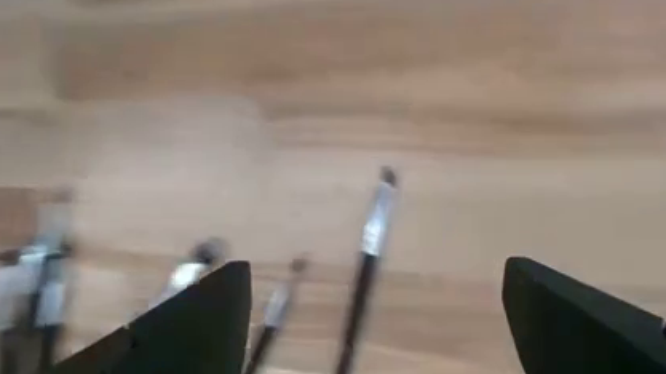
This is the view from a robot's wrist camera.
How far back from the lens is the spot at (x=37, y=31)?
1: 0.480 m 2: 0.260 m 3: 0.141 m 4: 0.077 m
2
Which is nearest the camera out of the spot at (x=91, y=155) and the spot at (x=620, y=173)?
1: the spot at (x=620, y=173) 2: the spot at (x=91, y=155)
1
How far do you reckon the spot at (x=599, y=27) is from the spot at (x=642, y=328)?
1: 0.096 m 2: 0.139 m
2
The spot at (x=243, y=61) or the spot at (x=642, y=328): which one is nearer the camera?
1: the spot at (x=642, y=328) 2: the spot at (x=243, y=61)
1
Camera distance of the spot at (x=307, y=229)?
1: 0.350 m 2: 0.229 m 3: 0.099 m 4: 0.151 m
2
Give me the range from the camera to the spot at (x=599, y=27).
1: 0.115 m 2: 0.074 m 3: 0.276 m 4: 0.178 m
4
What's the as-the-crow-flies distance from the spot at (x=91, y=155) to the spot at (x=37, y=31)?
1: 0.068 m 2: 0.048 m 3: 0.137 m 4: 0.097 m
1
